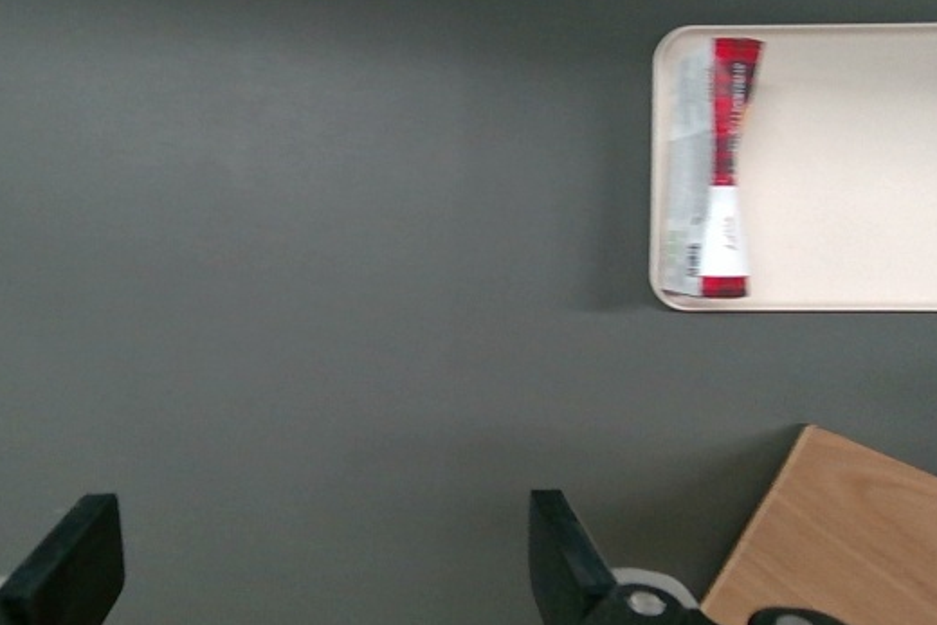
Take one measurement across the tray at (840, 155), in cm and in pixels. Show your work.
Physical size: about 26.4 cm
Edges: (796, 26), (796, 308)
Apparent size = 308 - 26 = 282 px
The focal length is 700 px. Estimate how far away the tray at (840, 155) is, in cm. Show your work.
Depth = focal length * physical size / apparent size = 700 * 26.4 / 282 = 65.5 cm
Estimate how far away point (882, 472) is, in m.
0.56
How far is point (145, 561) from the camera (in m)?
0.71
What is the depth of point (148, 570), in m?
0.71
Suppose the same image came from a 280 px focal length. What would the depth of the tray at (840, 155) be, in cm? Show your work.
Depth = focal length * physical size / apparent size = 280 * 26.4 / 282 = 26.2 cm
